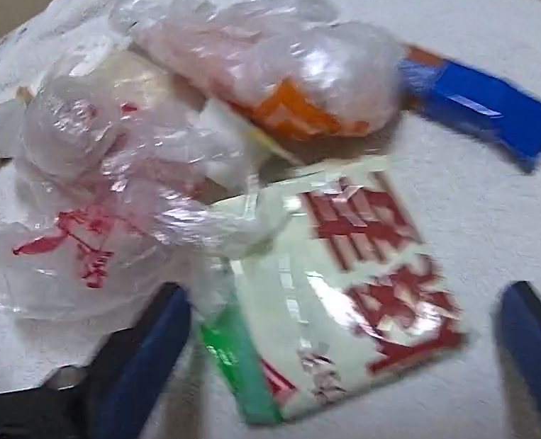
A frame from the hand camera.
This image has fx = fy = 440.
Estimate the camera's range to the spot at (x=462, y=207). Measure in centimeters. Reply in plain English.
In this image, the depth of the spot at (x=462, y=207) is roughly 12.9 cm.
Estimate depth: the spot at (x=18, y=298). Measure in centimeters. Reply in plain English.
From the lens, the spot at (x=18, y=298) is about 11.0 cm away.
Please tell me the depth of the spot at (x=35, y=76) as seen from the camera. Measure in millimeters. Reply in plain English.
The estimated depth of the spot at (x=35, y=76) from the camera is 222 mm.
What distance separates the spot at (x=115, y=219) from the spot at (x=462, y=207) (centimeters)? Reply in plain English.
The spot at (x=115, y=219) and the spot at (x=462, y=207) are 10.3 cm apart.
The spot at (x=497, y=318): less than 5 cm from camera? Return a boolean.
False
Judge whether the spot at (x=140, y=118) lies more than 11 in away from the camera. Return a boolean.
False
